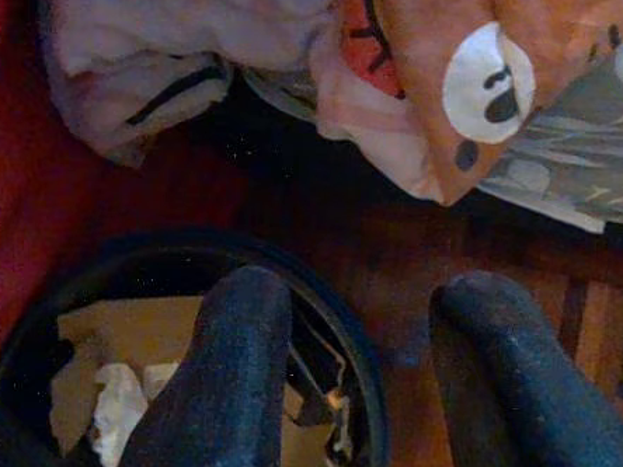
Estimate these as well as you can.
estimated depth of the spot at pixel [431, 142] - 28.2cm
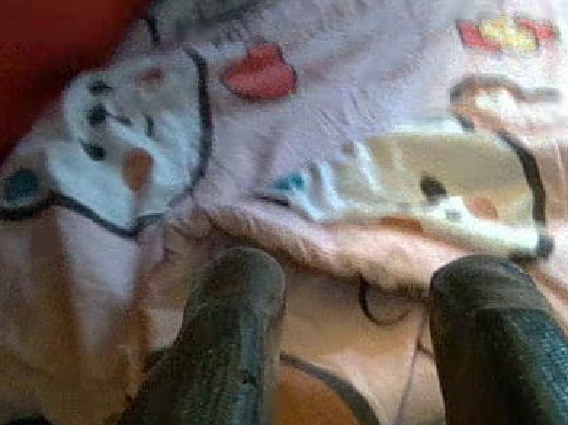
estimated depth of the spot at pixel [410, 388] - 32.0cm
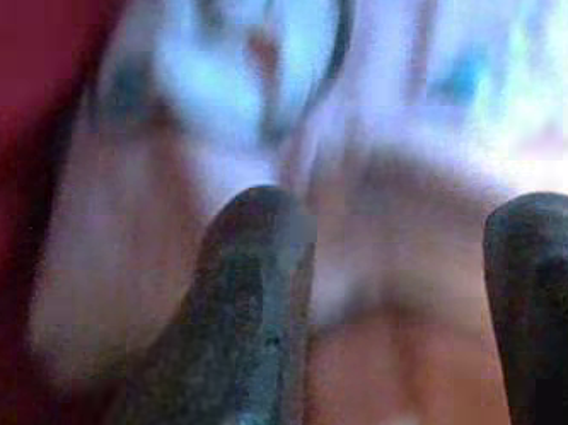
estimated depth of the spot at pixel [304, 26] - 40.6cm
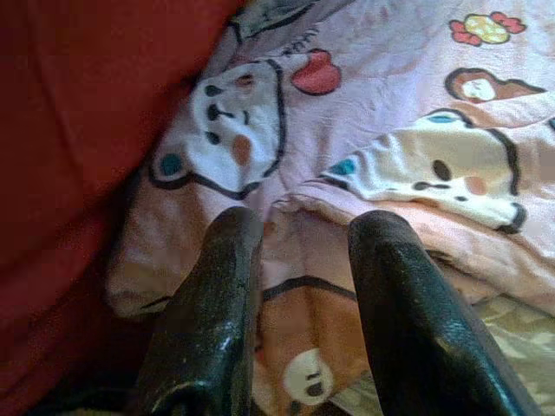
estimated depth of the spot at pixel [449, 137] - 35.6cm
